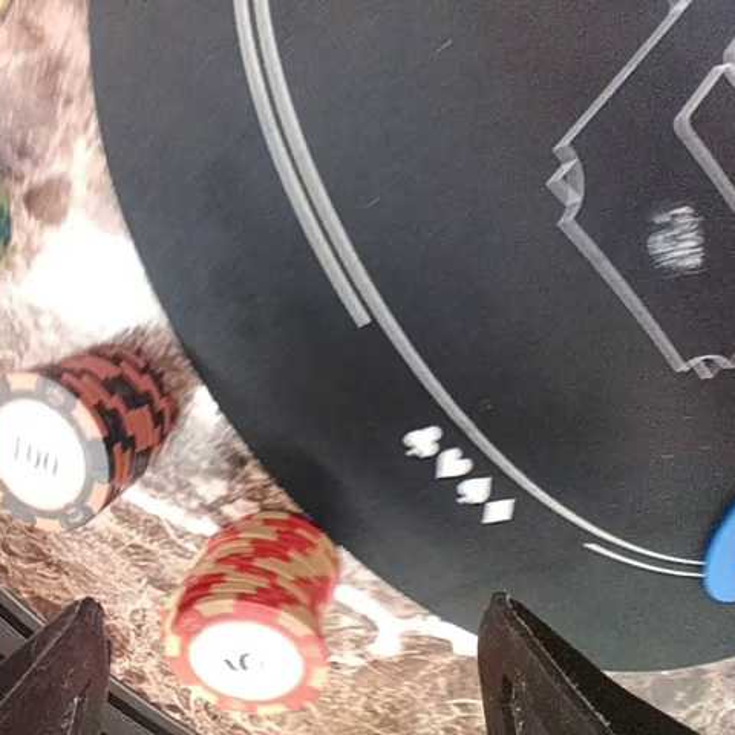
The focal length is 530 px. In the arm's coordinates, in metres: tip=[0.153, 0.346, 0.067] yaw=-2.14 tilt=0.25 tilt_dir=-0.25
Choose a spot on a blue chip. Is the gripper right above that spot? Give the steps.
Blue chip: at (729, 574)
Where the gripper would land: (309, 513)
Error right in the picture: about 0.154 m
Error up in the picture: about -0.031 m
Picture right, in the arm's axes = (cos(yaw), sin(yaw)) = (cos(-2.14), sin(-2.14)) = (-0.539, -0.842)
Picture up, in the arm's axes = (-sin(yaw), cos(yaw)) = (0.842, -0.539)
Move = error right * picture right + error up * picture up = 0.154 * (-0.539, -0.842) + (-0.031) * (0.842, -0.539) = (-0.109, -0.113) m
New position = tip + move = (0.153, 0.346) + (-0.109, -0.113) = (0.044, 0.233) m
Length of the move = sqrt((-0.109)^2 + (-0.113)^2) = 0.157 m
Lined up (within 0.02 m)? 0.157 >= 0.02, so no
